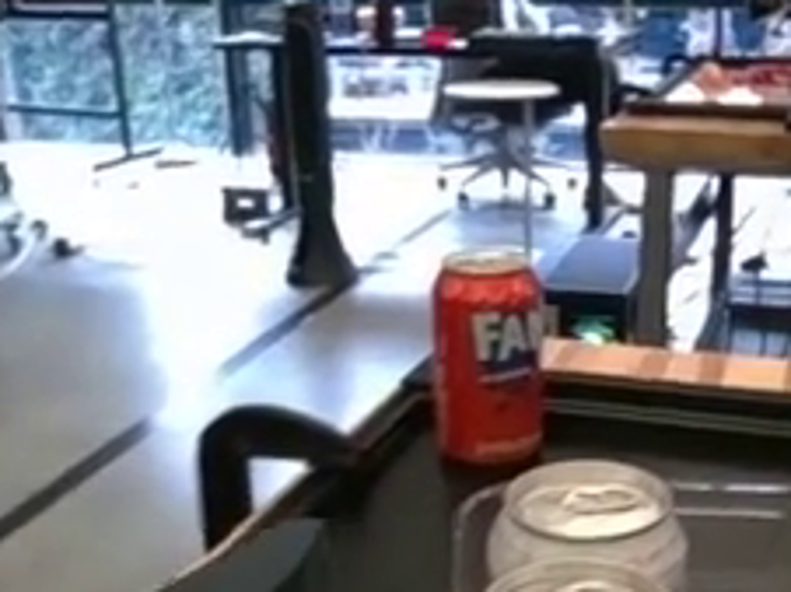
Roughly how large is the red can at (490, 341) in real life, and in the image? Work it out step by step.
Real span ~ 13.1 cm
Opposite edges: (490, 250), (490, 464)
Apparent span = 464 - 250 = 214 px
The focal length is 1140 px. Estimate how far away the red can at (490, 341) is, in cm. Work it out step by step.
Depth = focal length * real span / apparent span = 1140 * 13.1 / 214 = 69.8 cm
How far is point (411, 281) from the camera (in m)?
3.909
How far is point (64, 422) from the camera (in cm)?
286.5
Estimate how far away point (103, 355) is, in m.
3.293
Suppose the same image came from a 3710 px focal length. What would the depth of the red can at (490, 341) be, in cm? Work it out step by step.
Depth = focal length * real span / apparent span = 3710 * 13.1 / 214 = 227.1 cm
